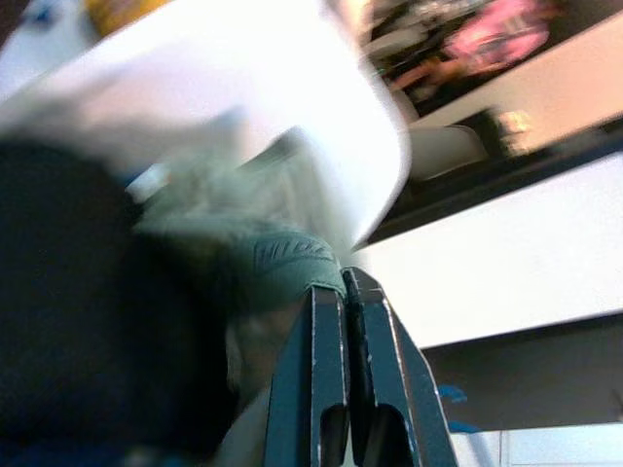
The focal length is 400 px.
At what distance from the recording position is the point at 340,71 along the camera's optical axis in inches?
12.51

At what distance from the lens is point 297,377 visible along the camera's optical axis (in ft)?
0.228

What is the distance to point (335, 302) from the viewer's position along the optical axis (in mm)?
84

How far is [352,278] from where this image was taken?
9.6 centimetres

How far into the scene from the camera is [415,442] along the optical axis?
0.198ft

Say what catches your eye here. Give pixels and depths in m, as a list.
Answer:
- grey-green shirt [283,257]: 0.129 m

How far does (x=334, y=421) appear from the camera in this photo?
0.066 metres

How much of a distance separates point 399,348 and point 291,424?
2.5 cm

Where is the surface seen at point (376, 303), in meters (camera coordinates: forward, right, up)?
(0.085, 0.013, -0.016)

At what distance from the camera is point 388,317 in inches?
3.22

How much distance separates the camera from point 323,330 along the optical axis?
0.252ft

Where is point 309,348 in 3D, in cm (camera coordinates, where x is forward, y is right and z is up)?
(7.4, -0.1, -2.2)
